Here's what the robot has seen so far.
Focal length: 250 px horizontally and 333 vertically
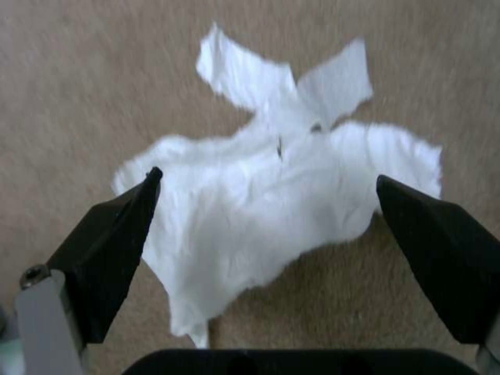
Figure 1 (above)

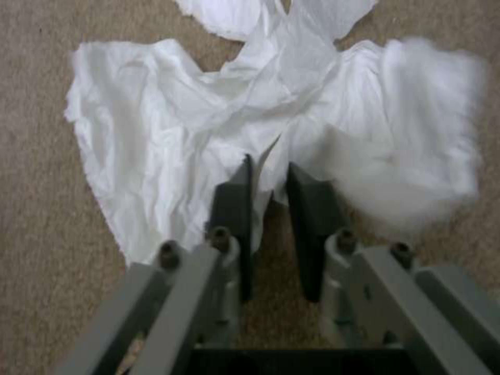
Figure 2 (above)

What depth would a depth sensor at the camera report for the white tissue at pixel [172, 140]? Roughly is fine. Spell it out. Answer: Thirteen centimetres.
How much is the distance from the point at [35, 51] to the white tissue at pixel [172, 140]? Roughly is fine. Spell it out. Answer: Eleven centimetres.
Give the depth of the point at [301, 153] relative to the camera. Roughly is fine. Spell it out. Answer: Twelve centimetres.
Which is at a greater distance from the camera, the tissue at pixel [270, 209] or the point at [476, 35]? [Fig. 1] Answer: The point at [476, 35].
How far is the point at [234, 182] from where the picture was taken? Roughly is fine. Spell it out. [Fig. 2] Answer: Eleven centimetres.
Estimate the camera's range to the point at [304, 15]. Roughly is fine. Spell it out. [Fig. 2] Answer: Fourteen centimetres.
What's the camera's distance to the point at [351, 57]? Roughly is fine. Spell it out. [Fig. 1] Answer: Eighteen centimetres.
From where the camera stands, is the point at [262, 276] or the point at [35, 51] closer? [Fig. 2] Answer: The point at [262, 276].
